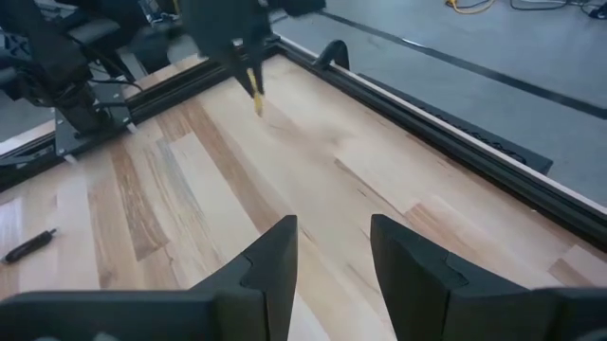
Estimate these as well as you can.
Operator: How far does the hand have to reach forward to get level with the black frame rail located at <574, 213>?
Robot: 14.7 centimetres in the pointing direction.
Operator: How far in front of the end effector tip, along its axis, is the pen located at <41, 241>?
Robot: Around 23.5 centimetres forward.
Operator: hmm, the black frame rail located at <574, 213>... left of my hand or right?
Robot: The black frame rail located at <574, 213>? right.
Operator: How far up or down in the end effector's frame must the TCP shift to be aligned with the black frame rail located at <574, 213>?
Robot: You'd move 7.5 centimetres down.
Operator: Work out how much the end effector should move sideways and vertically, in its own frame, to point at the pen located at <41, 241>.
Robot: Go 34.5 centimetres left and 16.2 centimetres down.
